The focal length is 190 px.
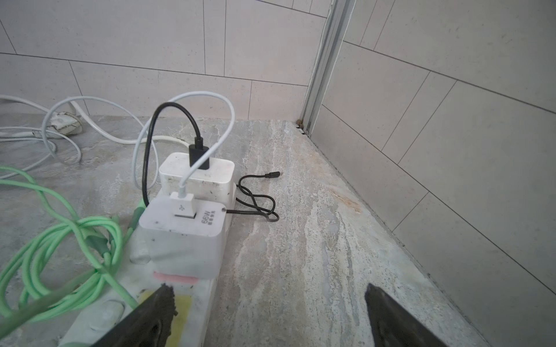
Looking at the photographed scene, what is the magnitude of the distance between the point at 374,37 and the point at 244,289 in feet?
1.365

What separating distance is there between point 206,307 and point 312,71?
484 millimetres

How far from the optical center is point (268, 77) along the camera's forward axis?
0.440 m

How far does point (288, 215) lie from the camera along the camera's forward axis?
0.264 metres

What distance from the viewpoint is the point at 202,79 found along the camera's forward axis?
39.3cm

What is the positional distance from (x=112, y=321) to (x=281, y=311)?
129 mm

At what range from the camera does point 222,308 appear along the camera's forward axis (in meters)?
0.171

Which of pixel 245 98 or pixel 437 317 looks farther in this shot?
pixel 245 98

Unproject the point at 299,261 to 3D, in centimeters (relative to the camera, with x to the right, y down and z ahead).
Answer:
(3.4, 8.1, 21.8)

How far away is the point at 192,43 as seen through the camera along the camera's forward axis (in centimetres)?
35.6

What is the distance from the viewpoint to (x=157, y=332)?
82mm

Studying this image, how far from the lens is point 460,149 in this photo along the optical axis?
22.8cm

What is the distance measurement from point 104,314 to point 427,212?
1.137 ft

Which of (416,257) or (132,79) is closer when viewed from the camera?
(416,257)

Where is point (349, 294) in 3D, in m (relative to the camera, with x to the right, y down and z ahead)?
(0.083, 0.106, 0.201)

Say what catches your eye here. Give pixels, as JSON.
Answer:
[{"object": "green cable", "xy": [60, 234]}, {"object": "black cable", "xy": [255, 204]}]

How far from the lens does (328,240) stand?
0.247 m

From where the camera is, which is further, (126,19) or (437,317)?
(126,19)
